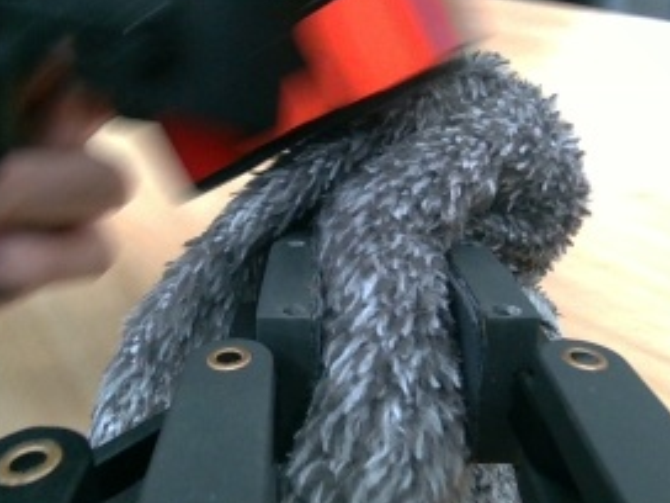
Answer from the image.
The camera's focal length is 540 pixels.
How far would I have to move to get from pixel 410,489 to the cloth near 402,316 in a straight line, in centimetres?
Approximately 2.3 cm.

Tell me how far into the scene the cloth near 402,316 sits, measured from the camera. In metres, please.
Close to 0.078 m.

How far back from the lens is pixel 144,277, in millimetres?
Maybe 277 mm.

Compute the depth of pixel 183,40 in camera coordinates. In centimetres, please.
About 7.5 cm from the camera.

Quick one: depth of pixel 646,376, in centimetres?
19.7 cm, roughly.

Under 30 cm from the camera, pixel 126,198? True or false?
True

